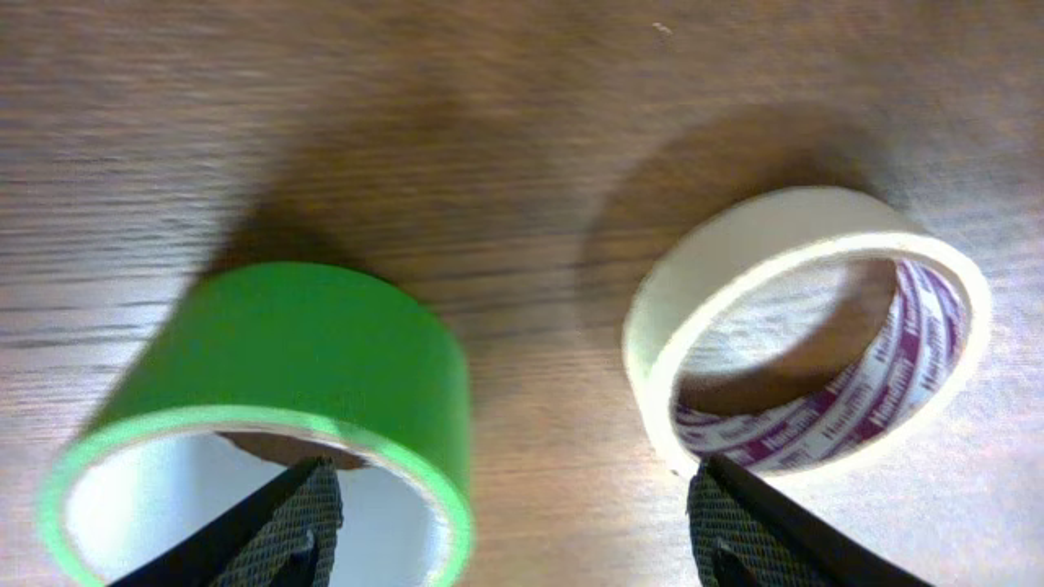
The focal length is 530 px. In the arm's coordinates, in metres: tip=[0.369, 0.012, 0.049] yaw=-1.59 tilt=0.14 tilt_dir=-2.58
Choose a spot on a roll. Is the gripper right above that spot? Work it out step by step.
Roll: at (800, 227)
Where the gripper would land: (503, 294)
Gap right in the image ≈ 0.069 m
Gap up in the image ≈ 0.027 m
Image right, in the arm's axes = (cos(yaw), sin(yaw)) = (cos(-1.59), sin(-1.59)) = (-0.019, -1.000)
Image up, in the arm's axes = (-sin(yaw), cos(yaw)) = (1.000, -0.019)
Move = gap right × image right + gap up × image up = 0.069 × (-0.019, -1.000) + 0.027 × (1.000, -0.019) = (0.026, -0.070) m
Target = tip + move = (0.369, 0.012) + (0.026, -0.070) = (0.395, -0.058) m
Length of the move = √(0.026² + (-0.070)²) = 0.075 m
Lined up (within 0.02 m)? 0.075 ≥ 0.02, so no
